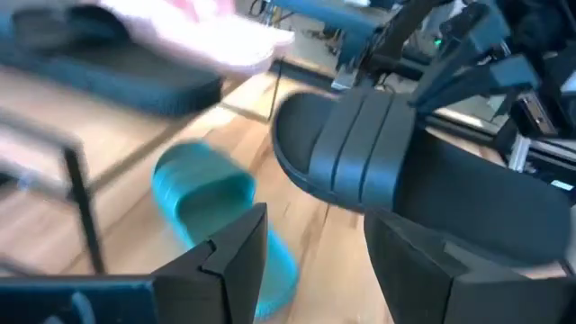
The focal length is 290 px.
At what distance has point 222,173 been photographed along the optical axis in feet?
1.154

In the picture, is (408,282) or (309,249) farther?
(309,249)

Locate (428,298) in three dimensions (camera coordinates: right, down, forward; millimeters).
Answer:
(31, 30, 66)

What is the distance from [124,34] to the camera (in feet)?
1.041

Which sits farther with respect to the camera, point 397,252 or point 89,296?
point 397,252

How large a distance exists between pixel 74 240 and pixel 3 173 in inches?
5.28

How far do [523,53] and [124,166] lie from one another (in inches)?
16.99

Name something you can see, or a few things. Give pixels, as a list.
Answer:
- lifted slide (405, 153)

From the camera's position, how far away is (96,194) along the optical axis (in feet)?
1.121

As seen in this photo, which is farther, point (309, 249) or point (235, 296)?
point (309, 249)

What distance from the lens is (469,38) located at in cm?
20.9

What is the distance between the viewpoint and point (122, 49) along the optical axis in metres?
0.290

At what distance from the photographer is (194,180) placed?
13.12 inches

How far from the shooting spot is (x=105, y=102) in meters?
0.242

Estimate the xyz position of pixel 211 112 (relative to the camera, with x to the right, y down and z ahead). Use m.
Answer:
(-0.143, -0.094, 0.524)

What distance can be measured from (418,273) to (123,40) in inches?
13.84

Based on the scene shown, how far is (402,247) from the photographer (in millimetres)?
77

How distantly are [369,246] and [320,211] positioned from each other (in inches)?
11.79
